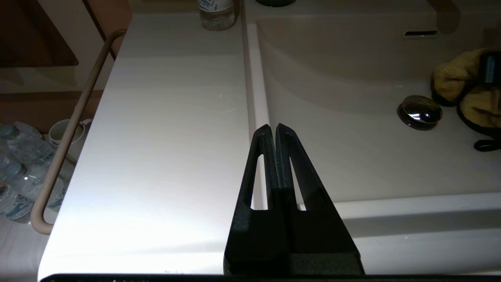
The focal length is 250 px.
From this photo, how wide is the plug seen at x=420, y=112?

I'd say 6.9 cm.

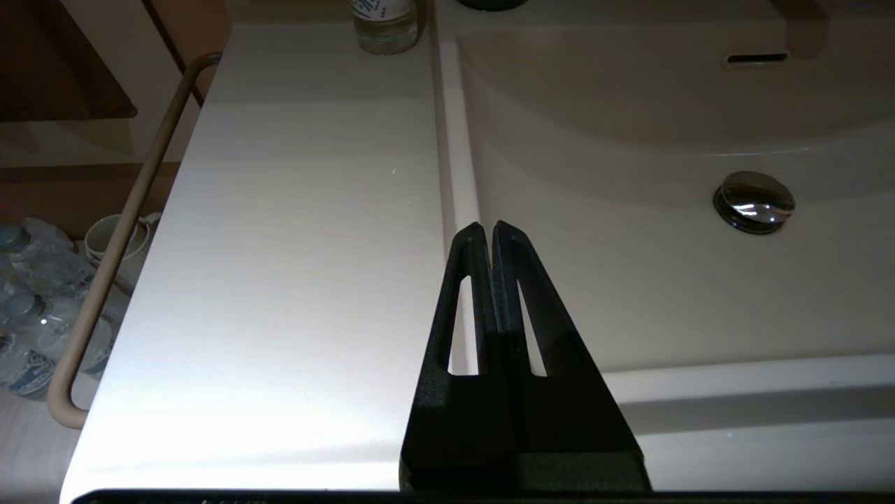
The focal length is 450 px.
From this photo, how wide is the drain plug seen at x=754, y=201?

I'd say 6.9 cm.

